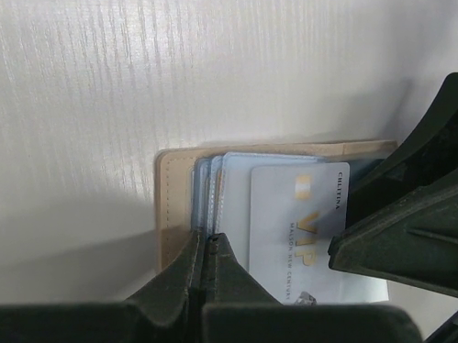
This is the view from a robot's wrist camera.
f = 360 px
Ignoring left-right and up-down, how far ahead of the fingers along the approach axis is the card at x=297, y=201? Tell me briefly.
2.4 centimeters from the fingertips.
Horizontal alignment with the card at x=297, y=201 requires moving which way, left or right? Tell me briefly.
Right for the card at x=297, y=201.
